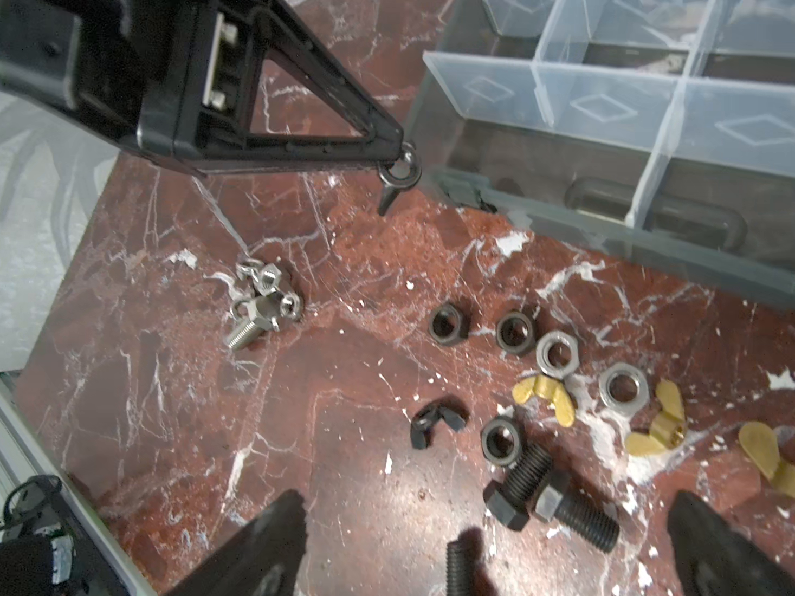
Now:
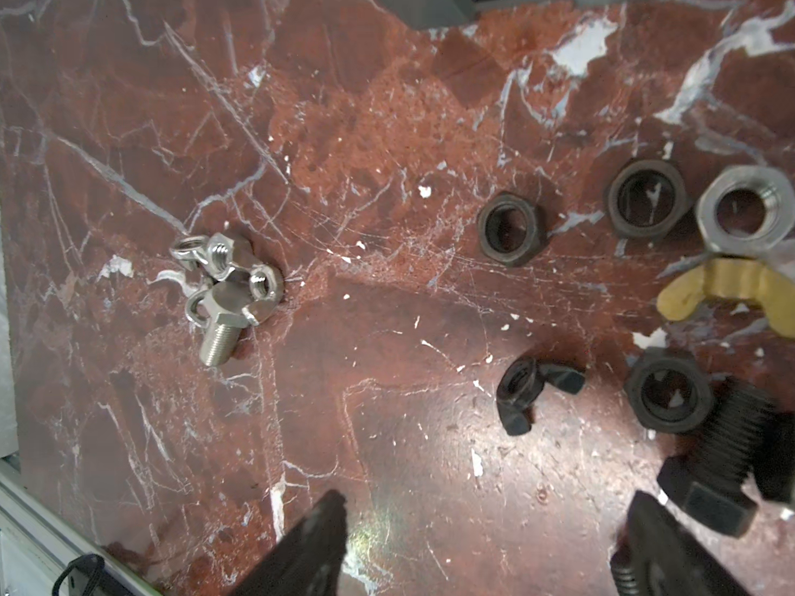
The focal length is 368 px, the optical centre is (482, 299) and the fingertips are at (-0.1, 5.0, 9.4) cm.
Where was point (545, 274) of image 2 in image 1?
[461, 356]
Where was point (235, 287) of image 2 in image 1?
[269, 302]
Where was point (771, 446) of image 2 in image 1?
[539, 481]
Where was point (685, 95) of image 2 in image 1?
[551, 286]
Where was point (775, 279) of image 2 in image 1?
[563, 394]
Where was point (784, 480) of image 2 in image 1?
[536, 498]
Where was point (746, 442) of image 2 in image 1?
[529, 477]
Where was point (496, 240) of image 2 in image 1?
[436, 328]
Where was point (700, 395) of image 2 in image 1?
[515, 448]
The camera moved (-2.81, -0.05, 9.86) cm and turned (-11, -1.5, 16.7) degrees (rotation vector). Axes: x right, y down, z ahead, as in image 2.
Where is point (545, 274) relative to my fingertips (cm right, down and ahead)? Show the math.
Same point in image 1: (461, 356)
Lens distortion: small
Corrected for the turn = (461, 356) rotated by (11, 1.5, -16.7) degrees = (478, 288)
Shift in x = 478 - 545 = -67 px
Pixels from centre = 478 - 482 = -4 px
Depth = (focal length * move right - pixels from centre * move ahead) / shift = (368 * (-2.81) - (-4) * 9.86) / (-67) = (-1034.08 - (-39.44)) / (-67) = -994.64 / (-67) = 14.8 cm
Right of the camera = (x - centre x) * depth / focal length = (545 - 482) * 14.8 / 368 = 2.5 cm
Down from the camera = (y - centre y) * depth / focal length = (274 - 299) * 14.8 / 368 = -1.0 cm
Offset = (right, down, depth) - fingertips = (2.5, -1.0, 14.8) - (-0.1, 5.0, 9.4) = (2.6, -6.0, 5.4) cm
Between the fingers? no
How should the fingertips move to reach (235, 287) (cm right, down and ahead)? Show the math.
Same point in image 1: (269, 302)
Lens distortion: small
Corrected for the turn = (269, 302) rotated by (11, 1.5, -16.7) degrees = (281, 292)
Shift in x = 281 - 235 = 46 px
Pixels from centre = 281 - 482 = -201 px
Depth = (focal length * move right - pixels from centre * move ahead) / shift = (368 * (-2.81) - (-201) * 9.86) / 46 = (-1034.08 - (-1981.86)) / 46 = 947.78 / 46 = 20.6 cm
Right of the camera = (x - centre x) * depth / focal length = (235 - 482) * 20.6 / 368 = -13.8 cm
Down from the camera = (y - centre y) * depth / focal length = (287 - 299) * 20.6 / 368 = -0.7 cm
Offset = (right, down, depth) - fingertips = (-13.8, -0.7, 20.6) - (-0.1, 5.0, 9.4) = (-13.7, -5.7, 11.2) cm
Between the fingers? no
